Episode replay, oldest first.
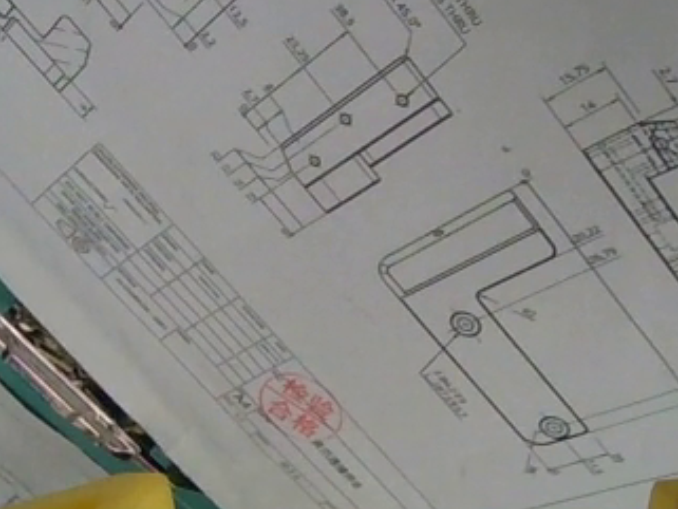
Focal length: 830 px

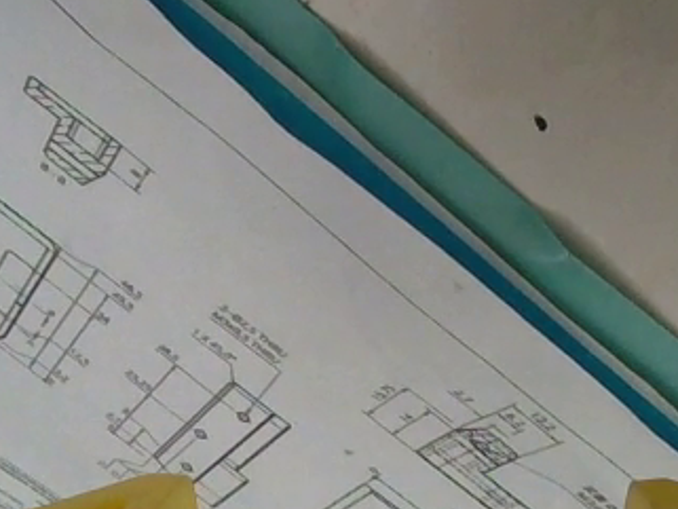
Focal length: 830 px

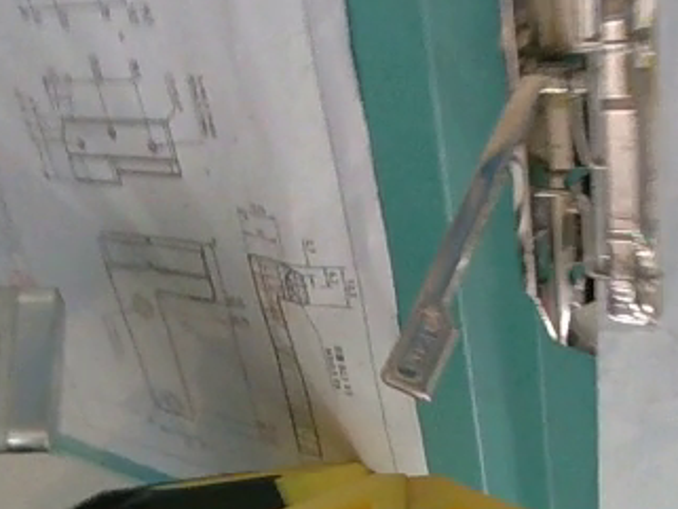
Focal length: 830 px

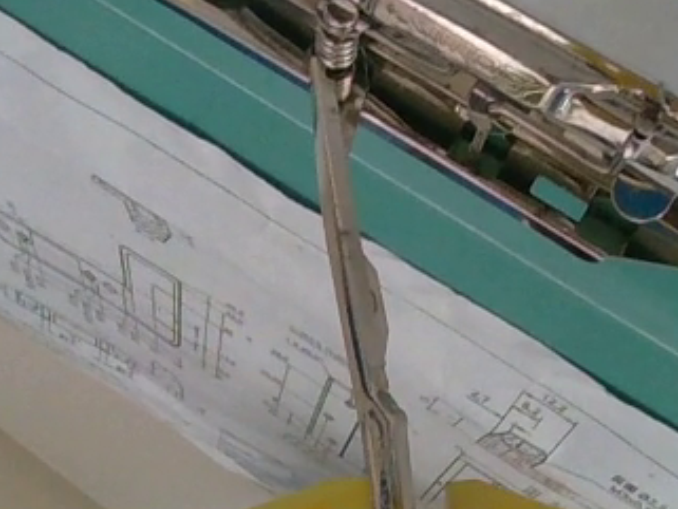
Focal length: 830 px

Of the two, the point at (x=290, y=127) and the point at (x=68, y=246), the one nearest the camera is the point at (x=290, y=127).
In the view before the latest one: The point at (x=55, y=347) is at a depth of 0.225 m.
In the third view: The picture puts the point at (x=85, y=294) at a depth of 0.298 m.
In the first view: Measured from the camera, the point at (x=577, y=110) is 0.153 m away.
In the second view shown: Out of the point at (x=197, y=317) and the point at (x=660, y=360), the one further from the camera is the point at (x=197, y=317).
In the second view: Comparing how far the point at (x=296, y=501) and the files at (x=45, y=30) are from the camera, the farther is the point at (x=296, y=501).
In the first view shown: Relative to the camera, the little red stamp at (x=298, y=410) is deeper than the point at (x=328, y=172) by 0.056 m.
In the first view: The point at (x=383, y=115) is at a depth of 0.172 m.
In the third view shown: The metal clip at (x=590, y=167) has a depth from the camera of 0.164 m.
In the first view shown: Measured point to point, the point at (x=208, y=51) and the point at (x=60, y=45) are 0.042 m apart.
